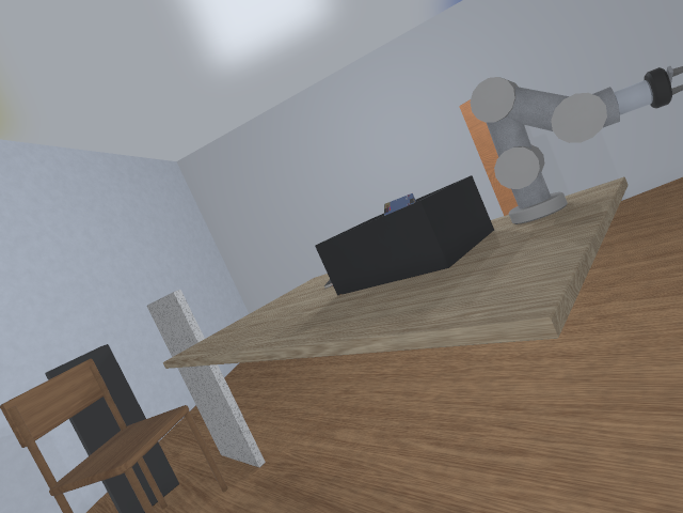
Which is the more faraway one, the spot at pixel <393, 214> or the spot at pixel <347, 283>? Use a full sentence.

Checking the spot at pixel <393, 214> against the spot at pixel <347, 283>, the farther from the camera turns out to be the spot at pixel <347, 283>.

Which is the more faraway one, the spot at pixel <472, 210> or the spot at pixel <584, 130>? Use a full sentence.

Checking the spot at pixel <472, 210> against the spot at pixel <584, 130>, the farther from the camera turns out to be the spot at pixel <472, 210>.

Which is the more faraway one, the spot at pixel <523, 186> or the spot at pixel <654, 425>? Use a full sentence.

Checking the spot at pixel <523, 186> against the spot at pixel <654, 425>, the farther from the camera turns out to be the spot at pixel <654, 425>.

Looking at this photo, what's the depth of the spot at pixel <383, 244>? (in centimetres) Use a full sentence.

Measured from the camera, the spot at pixel <383, 244> is 97.1 cm away.

